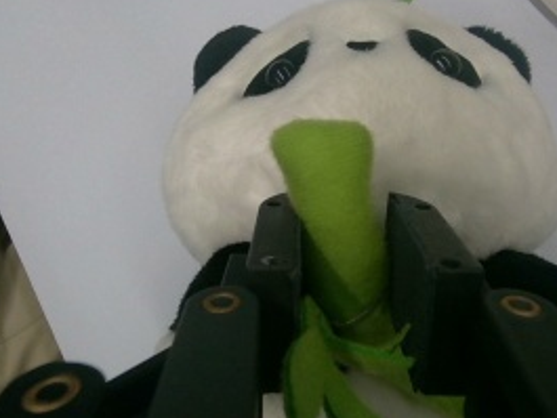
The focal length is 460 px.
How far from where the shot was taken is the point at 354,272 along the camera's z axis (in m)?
0.093

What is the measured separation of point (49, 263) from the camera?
232 mm

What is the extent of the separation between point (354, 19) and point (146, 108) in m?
0.139

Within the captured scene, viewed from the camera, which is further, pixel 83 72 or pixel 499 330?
pixel 83 72

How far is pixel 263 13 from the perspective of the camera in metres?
0.259

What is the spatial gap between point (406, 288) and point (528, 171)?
8.3 centimetres

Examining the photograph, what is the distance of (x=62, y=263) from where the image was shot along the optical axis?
23.1 cm

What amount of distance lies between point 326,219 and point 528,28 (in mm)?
218

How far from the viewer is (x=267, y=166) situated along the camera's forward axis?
0.118m

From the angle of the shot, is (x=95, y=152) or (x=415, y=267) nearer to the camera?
(x=415, y=267)

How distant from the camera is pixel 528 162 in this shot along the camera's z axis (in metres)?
0.141

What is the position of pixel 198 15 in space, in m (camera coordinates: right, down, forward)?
(-0.046, -0.112, 0.262)

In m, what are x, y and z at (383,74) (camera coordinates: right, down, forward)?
(0.032, -0.041, 0.137)

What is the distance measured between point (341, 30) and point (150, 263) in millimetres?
143

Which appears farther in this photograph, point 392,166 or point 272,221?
point 392,166

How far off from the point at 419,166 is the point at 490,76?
0.052 metres

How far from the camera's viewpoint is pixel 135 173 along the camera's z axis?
0.789 feet

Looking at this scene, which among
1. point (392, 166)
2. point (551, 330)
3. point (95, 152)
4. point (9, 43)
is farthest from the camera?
point (9, 43)

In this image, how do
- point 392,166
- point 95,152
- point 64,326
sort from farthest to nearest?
point 95,152 → point 64,326 → point 392,166

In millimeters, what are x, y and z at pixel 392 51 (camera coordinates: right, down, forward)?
(36, -50, 142)

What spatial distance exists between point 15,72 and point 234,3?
13.1 centimetres

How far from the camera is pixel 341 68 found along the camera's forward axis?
0.449 feet

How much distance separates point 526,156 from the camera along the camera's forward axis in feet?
0.463
